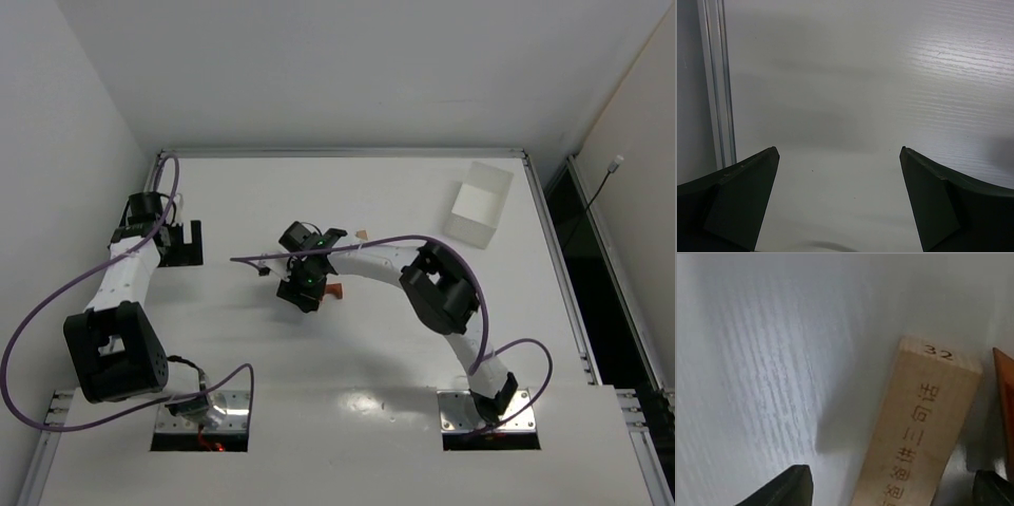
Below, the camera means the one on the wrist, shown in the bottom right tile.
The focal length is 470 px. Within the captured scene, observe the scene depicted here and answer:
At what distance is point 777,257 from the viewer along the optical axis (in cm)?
13.5

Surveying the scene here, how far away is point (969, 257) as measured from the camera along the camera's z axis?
12.5cm

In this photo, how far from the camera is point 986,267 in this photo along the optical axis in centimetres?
12.5

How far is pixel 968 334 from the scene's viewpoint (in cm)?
13.2

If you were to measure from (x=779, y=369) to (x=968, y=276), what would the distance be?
2.45 inches

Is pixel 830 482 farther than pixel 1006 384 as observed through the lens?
Yes

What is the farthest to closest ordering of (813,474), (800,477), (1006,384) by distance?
(813,474), (800,477), (1006,384)

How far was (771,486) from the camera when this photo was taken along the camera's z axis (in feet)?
0.408

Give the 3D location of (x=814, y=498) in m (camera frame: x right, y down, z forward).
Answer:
(-0.011, 0.041, 0.161)

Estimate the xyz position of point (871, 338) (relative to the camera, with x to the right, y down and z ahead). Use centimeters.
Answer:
(0.8, -1.2, 13.8)

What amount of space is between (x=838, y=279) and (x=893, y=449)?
51 millimetres

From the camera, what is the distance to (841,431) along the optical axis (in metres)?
0.150

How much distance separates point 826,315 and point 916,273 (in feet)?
0.093

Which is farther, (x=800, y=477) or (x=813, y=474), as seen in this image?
(x=813, y=474)

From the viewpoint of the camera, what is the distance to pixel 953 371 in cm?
12.3

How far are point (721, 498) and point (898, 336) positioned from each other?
0.283ft

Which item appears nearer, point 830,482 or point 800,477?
point 800,477

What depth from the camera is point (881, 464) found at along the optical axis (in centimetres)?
13.7

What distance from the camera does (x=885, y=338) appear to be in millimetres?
137

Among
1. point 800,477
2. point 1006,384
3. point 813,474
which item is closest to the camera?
point 1006,384

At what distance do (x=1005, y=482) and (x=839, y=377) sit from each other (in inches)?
2.28

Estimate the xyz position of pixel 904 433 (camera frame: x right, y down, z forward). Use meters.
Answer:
(0.017, 0.015, 0.132)

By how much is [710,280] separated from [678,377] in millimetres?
34
